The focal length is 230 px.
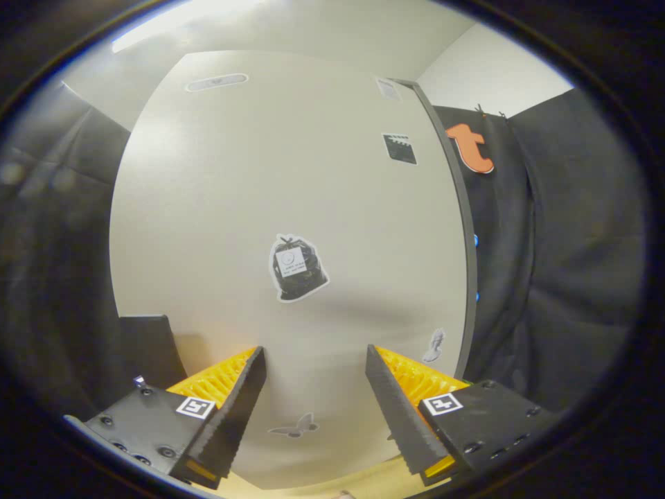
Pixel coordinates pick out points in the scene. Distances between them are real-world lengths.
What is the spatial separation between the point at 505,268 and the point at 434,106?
0.778 m

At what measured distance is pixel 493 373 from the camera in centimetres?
68.4

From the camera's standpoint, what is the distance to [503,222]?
651 millimetres

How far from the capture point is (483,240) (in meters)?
0.666

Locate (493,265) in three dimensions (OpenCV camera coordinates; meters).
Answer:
(0.574, 0.058, 0.659)

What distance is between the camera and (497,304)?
25.82 inches

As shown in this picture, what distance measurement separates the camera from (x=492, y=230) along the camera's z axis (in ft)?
2.166

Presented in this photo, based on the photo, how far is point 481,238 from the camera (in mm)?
667

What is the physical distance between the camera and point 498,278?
2.149ft

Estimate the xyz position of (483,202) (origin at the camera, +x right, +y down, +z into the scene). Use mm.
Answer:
(540, -196, 664)

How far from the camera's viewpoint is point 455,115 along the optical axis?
2.203 ft

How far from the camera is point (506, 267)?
0.648 meters

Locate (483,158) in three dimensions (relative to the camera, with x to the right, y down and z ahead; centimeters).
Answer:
(57.5, -40.1, 65.5)
